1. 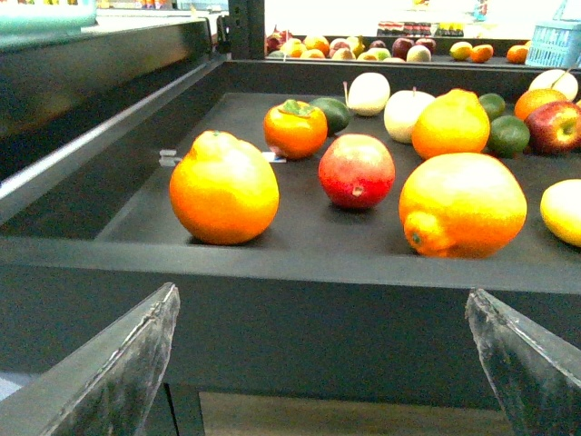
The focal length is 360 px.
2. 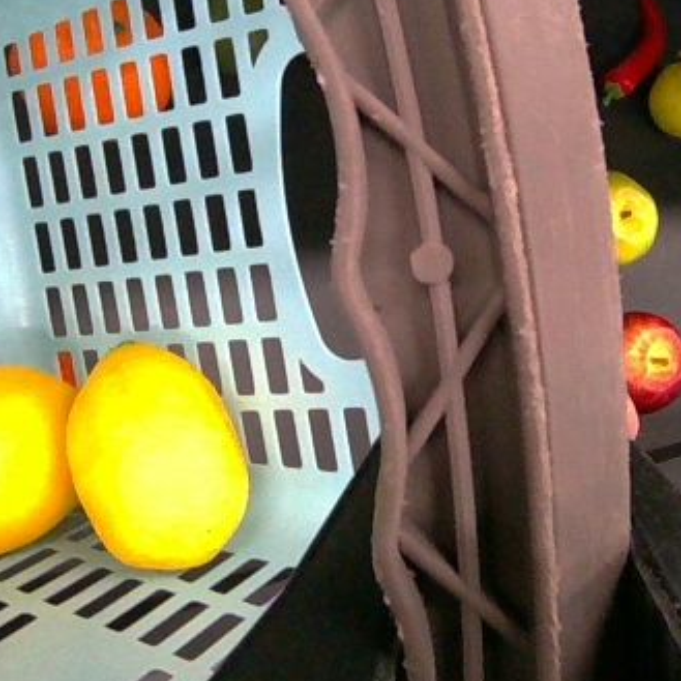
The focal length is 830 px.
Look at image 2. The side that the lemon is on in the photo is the left.
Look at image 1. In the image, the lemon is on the right.
